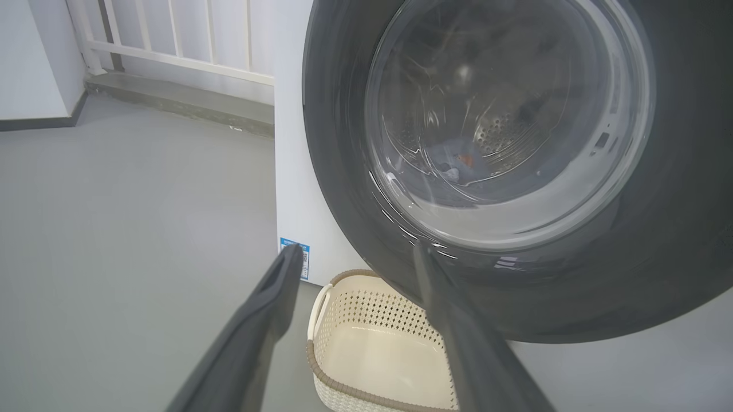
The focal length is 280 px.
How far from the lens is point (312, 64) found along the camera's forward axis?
1.151ft

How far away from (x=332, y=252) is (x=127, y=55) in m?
1.448

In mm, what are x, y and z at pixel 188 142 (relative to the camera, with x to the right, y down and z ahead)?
(-698, -225, 1055)

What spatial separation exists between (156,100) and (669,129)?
1611 mm

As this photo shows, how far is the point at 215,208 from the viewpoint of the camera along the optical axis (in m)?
0.794

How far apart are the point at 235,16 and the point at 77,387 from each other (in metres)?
1.211

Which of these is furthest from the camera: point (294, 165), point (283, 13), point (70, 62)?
point (70, 62)

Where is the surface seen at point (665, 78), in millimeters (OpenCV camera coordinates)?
(316, -131, 276)

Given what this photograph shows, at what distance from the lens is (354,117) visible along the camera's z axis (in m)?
0.397

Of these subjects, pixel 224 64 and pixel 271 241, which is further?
pixel 224 64

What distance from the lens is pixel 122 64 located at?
1.317 metres

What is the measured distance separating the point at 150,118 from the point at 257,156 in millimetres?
577

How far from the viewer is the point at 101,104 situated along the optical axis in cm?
120.6

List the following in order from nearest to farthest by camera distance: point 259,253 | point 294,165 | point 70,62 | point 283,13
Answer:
1. point 283,13
2. point 294,165
3. point 259,253
4. point 70,62

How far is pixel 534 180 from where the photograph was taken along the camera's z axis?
419 mm

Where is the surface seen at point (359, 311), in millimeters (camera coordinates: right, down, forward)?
(-17, 222, 554)

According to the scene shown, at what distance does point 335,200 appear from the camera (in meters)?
0.445

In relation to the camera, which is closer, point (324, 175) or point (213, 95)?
point (324, 175)

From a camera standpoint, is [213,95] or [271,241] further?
[213,95]

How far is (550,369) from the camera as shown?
54.9cm

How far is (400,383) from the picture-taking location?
49.9 cm

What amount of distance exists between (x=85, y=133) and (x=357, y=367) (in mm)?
1282

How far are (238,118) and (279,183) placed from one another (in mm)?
826
